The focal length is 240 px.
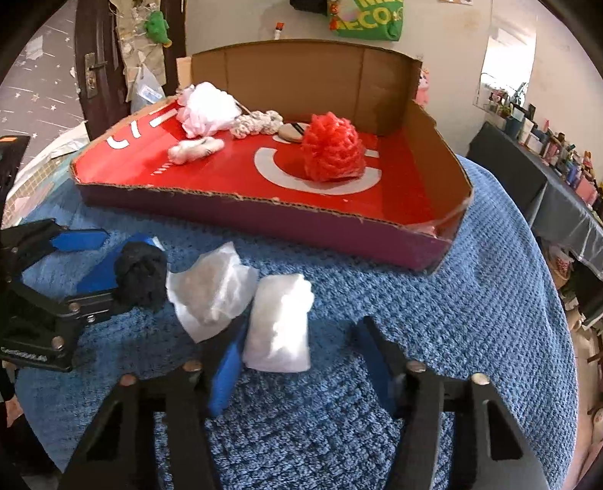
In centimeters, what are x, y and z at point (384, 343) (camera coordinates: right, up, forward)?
(3.4, -4.0, 8.6)

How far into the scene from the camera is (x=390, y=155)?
25.3cm

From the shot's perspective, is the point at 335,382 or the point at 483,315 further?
the point at 483,315

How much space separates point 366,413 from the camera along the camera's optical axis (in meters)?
0.09

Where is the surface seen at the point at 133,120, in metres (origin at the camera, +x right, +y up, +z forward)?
(-0.225, 0.174, 0.221)

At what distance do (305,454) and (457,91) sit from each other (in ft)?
4.50

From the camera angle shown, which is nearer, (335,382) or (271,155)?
(335,382)

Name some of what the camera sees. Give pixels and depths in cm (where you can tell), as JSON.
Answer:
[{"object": "cluttered shelf", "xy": [562, 157]}, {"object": "white cotton-filled packet", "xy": [279, 325], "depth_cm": 10.2}, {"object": "crumpled white packet", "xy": [211, 290], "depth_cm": 11.7}, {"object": "yarn ball", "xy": [142, 275], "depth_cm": 11.1}]

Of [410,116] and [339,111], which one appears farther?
[339,111]

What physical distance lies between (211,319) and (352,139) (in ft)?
0.52

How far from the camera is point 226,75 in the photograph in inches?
11.46

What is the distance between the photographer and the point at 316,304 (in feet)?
0.42

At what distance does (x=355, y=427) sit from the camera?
8.1 cm

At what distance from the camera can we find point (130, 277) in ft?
0.34

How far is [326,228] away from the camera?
0.416 ft

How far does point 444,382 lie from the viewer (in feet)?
0.20

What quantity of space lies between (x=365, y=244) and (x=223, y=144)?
204 millimetres

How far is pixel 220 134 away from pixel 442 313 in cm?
32.9
